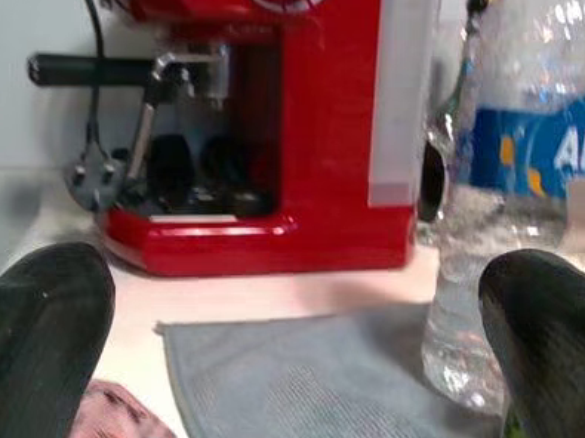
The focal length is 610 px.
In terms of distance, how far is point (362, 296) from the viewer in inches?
16.98

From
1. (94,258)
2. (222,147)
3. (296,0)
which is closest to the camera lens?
(94,258)

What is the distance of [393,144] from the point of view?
473 mm

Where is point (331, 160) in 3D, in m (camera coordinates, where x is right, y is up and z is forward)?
(0.029, 0.044, 0.461)

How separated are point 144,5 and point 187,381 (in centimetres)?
27.0

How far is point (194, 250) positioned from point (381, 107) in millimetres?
176

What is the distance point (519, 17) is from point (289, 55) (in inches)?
8.14

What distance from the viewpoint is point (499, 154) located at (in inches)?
9.92

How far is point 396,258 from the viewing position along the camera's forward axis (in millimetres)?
492

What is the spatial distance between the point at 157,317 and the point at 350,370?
0.440ft

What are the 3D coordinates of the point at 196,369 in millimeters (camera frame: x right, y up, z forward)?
(-49, -77, 308)

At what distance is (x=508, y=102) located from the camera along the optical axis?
25.1 centimetres

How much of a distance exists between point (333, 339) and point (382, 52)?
22.2cm

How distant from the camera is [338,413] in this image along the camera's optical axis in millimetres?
270

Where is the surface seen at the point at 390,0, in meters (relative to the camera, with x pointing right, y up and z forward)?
(0.071, 0.158, 0.441)

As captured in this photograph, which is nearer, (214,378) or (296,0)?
(214,378)

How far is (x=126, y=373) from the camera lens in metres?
0.308

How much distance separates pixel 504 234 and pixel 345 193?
0.216 meters

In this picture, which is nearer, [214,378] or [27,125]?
[214,378]

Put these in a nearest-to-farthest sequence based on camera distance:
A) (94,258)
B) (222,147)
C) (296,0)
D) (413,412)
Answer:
(94,258) < (413,412) < (296,0) < (222,147)

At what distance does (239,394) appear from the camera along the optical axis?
284mm

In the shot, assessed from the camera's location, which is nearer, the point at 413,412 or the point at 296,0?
the point at 413,412

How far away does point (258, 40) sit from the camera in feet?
1.439
